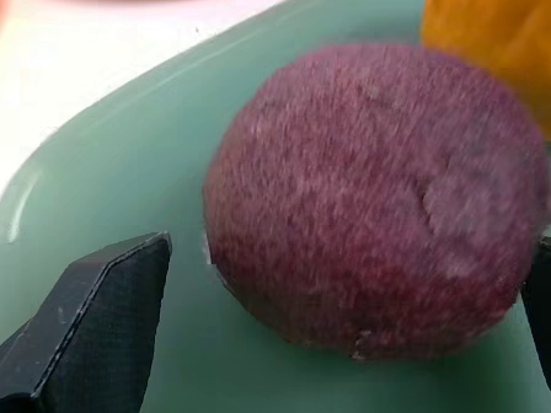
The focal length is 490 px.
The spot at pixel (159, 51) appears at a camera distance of 18.1 cm.
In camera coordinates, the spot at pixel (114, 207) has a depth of 13.5 cm.
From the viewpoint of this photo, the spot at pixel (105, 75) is 17.5 cm away.
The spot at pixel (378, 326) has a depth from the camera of 7.1 cm.
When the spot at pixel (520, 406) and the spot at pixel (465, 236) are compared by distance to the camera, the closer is the spot at pixel (465, 236).
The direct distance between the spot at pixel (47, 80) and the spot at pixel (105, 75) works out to 2.1 cm.
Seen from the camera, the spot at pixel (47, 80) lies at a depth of 17.6 cm.
